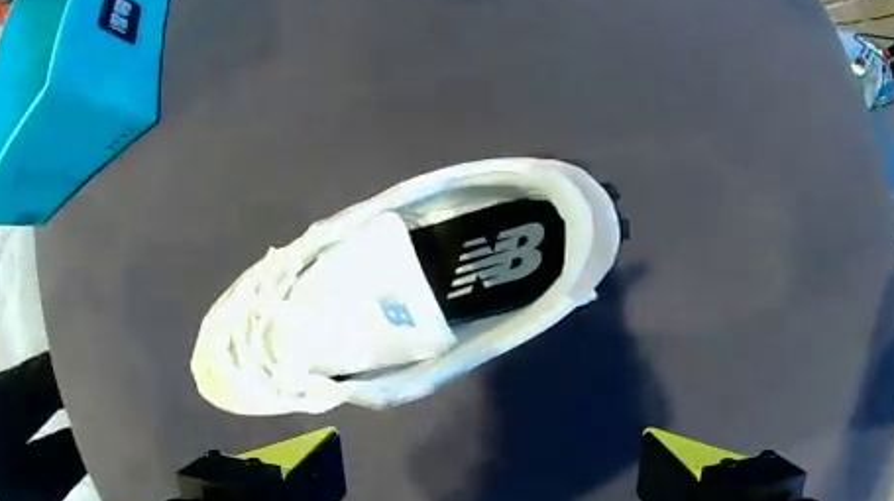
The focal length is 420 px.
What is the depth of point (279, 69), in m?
0.270
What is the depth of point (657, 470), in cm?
8.9
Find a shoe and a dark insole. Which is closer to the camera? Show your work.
Shoe: pixel (399, 287), depth ≈ 17.8 cm
Dark insole: pixel (494, 258), depth ≈ 22.2 cm
Depths: 17.8 < 22.2
Closer: shoe
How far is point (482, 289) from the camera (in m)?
0.221
